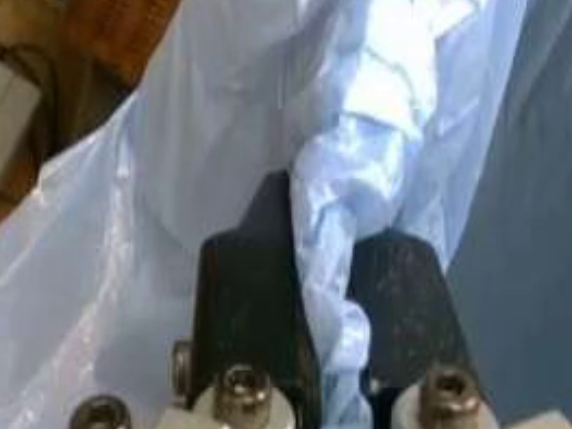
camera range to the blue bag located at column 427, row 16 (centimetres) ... 11
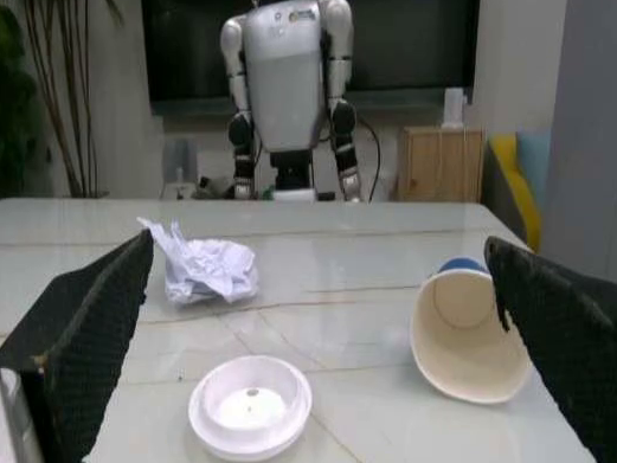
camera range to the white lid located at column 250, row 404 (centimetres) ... 30
